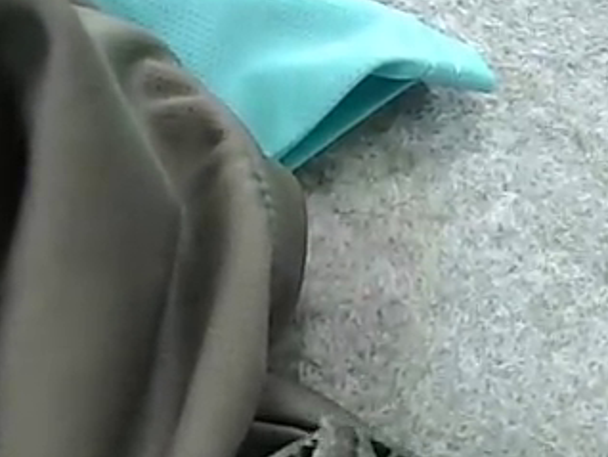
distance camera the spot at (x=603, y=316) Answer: 17.9 centimeters
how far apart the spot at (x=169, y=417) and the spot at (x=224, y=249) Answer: 2.7 centimeters
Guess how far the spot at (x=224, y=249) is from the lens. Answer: 13.2 centimeters
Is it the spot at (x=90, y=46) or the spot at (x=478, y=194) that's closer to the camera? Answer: the spot at (x=90, y=46)
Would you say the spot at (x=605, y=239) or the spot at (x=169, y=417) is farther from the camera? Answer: the spot at (x=605, y=239)
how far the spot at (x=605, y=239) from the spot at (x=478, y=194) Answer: 2.9 centimeters
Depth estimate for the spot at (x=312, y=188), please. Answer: 19.1 centimeters
